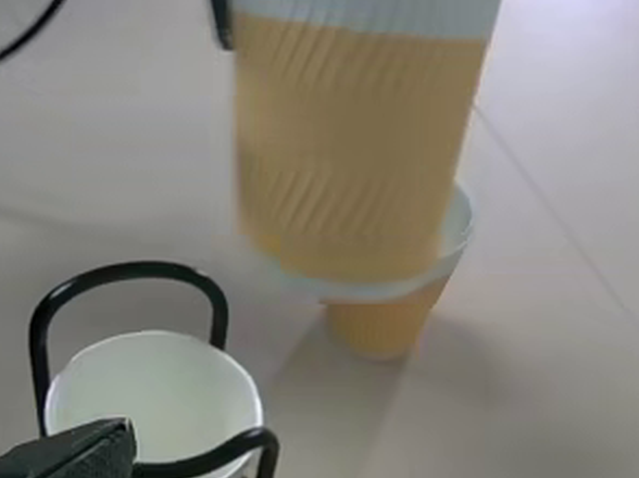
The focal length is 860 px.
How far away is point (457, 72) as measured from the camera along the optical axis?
0.226m

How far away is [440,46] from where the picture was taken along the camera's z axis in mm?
217

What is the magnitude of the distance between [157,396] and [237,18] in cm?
13.1

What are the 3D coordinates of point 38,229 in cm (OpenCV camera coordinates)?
(-15.1, -0.5, 47.0)

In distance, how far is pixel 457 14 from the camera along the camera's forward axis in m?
0.215

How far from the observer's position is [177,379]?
29.1cm

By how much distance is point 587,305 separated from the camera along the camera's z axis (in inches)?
20.01

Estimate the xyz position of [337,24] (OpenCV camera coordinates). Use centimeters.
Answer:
(0.5, -5.0, 21.0)

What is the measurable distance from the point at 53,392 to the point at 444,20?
0.165 m

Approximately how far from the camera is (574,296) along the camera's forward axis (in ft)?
1.681

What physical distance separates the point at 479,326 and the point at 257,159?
27.0cm

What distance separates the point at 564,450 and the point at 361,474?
0.110 metres

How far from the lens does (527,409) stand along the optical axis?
1.444 ft

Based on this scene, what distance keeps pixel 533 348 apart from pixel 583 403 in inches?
1.62

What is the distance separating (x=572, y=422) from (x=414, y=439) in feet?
0.298

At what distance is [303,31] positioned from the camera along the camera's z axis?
21.3cm

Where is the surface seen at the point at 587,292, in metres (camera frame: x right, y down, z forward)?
(0.163, 0.033, 0.517)

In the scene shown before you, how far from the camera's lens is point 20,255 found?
17.88 inches
